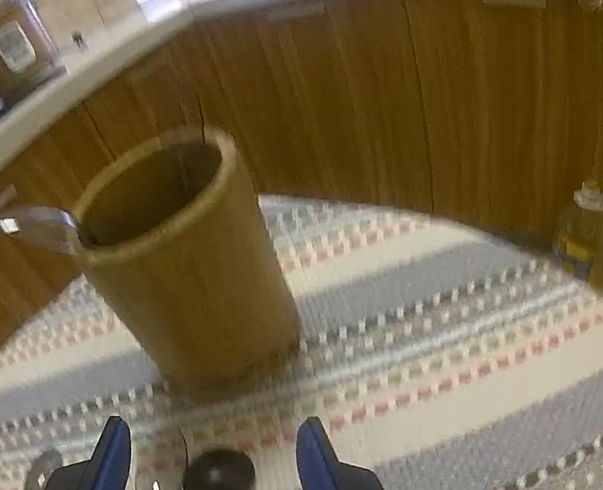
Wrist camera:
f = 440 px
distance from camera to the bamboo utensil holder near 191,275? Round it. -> 7 in
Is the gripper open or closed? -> The gripper is open, with its two fingers apart.
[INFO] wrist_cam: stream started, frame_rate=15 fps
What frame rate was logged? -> The logged frame rate is 15 fps.
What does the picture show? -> A slightly blurry kitchen view shows a brown cylindrical container holding a utensil on a striped cloth, with wooden cabinets behind and dark gripper fingers at the bottom.
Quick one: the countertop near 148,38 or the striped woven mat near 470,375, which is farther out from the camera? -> the countertop
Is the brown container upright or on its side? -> The brown container is standing upright.
